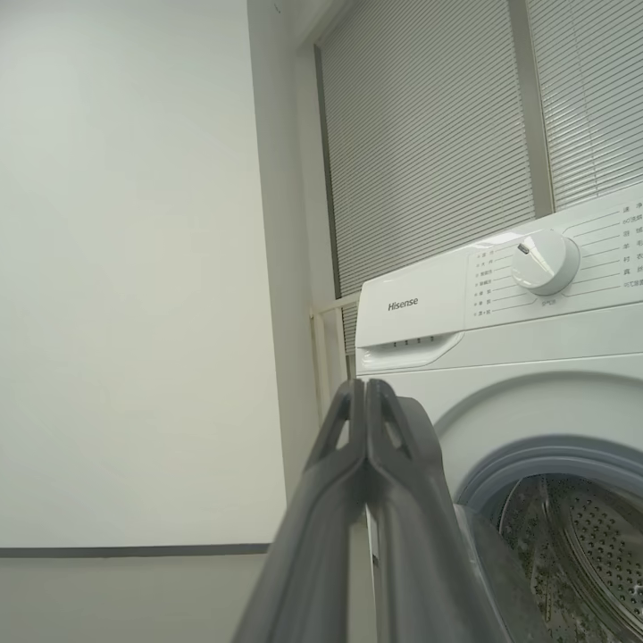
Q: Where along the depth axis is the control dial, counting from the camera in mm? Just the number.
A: 376
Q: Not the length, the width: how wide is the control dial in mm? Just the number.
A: 46
